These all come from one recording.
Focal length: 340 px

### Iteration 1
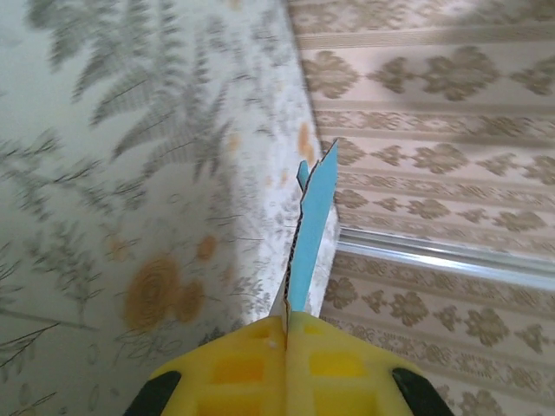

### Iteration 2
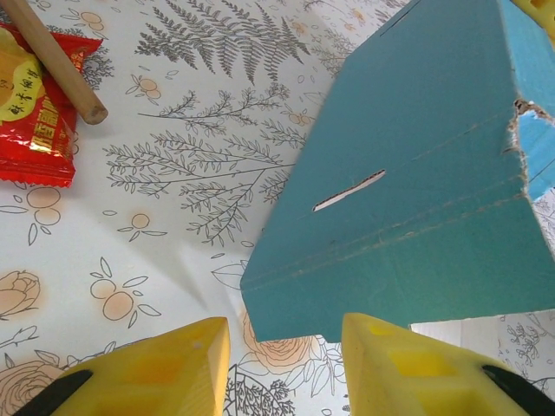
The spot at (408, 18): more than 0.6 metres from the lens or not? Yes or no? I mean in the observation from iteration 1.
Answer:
no
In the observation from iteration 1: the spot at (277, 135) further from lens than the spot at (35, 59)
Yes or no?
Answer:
yes
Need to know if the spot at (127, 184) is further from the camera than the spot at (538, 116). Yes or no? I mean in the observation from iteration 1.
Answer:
no
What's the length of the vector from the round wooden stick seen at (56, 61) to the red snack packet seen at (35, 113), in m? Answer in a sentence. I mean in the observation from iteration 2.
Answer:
The actual distance between the round wooden stick seen at (56, 61) and the red snack packet seen at (35, 113) is close to 0.034 metres.
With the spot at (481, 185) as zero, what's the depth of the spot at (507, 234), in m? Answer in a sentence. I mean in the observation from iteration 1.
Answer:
The difference in camera distance, the spot at (507, 234) minus the spot at (481, 185), is 0.092 metres.
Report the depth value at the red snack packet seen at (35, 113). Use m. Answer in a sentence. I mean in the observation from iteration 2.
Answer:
The camera sees the red snack packet seen at (35, 113) at a depth of 0.149 metres.
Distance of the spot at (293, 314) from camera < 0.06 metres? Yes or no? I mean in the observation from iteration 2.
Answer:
no
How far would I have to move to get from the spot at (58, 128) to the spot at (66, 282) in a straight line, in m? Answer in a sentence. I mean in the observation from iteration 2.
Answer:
The distance of the spot at (58, 128) from the spot at (66, 282) is about 0.070 metres.
